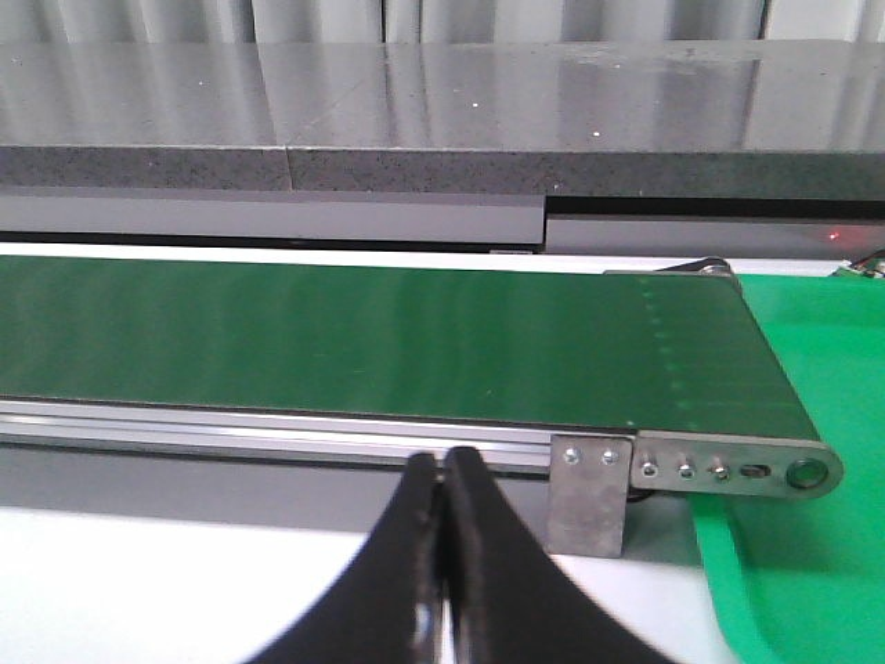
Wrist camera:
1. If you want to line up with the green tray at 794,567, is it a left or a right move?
right
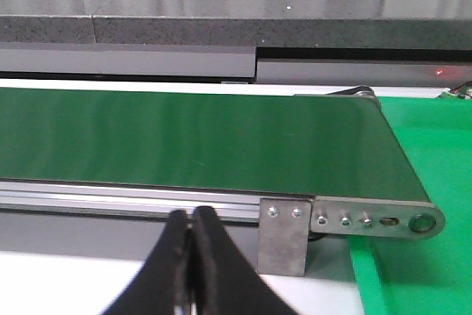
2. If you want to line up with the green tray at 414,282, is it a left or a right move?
right
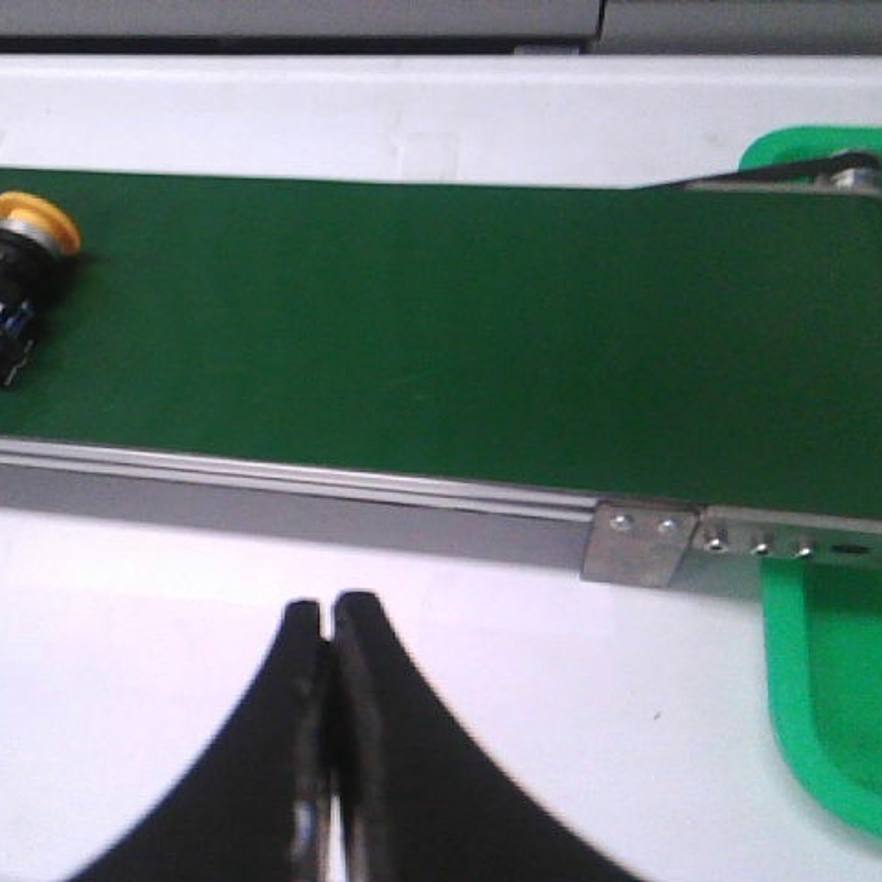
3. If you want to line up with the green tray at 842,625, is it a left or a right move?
right
